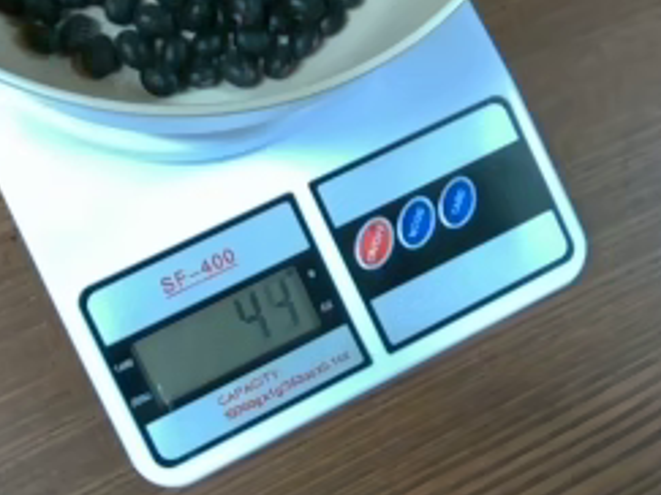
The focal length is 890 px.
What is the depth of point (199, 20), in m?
0.23
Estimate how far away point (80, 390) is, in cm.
26.3
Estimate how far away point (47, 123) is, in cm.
24.7
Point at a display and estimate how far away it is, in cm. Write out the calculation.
Pixel: (251, 322)
Edges: (148, 376), (305, 294)
Size in the image = √((305 − 148)² + (376 − 294)²) = 177 px
Physical size ≈ 5.0 cm
Distance from the camera = focal length × physical size / size in the image = 890 × 5.0 / 177 = 25.1 cm
